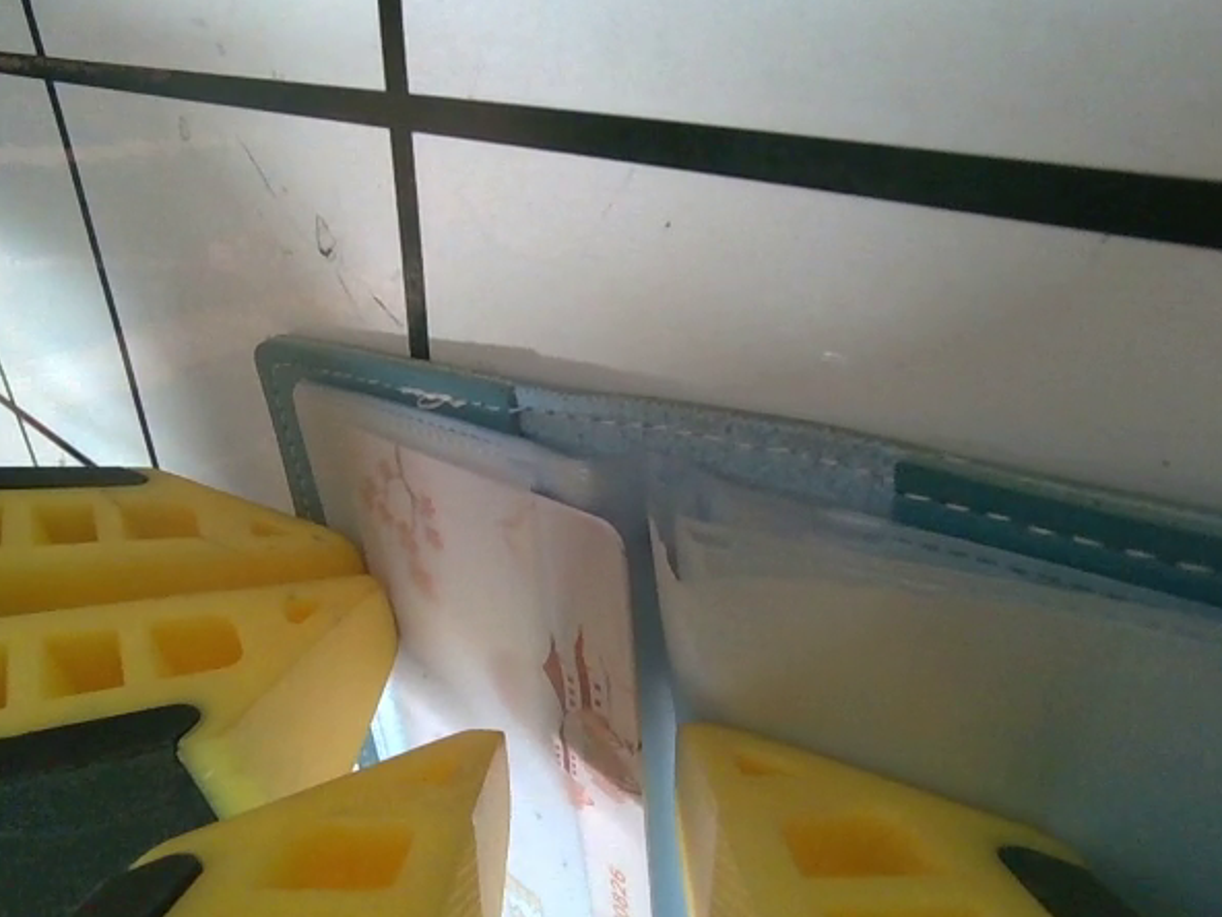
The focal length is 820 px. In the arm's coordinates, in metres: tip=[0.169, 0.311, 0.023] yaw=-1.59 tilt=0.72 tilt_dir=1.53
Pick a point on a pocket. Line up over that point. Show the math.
Pocket: at (517, 606)
Where the gripper would land: (614, 749)
Offset right in the image ≈ -0.015 m
Offset up in the image ≈ 0.014 m
Image right, in the arm's axes = (cos(yaw), sin(yaw)) = (cos(-1.59), sin(-1.59)) = (-0.019, -1.000)
Image up, in the arm's axes = (-sin(yaw), cos(yaw)) = (1.000, -0.019)
Move = offset right * image right + offset up * image up = -0.015 * (-0.019, -1.000) + 0.014 * (1.000, -0.019) = (0.014, 0.015) m
New position = tip + move = (0.169, 0.311) + (0.014, 0.015) = (0.183, 0.326) m
Length of the move = sqrt(0.014^2 + 0.015^2) = 0.021 m
Lined up before the move (within 0.02 m)? 0.021 >= 0.02, so no
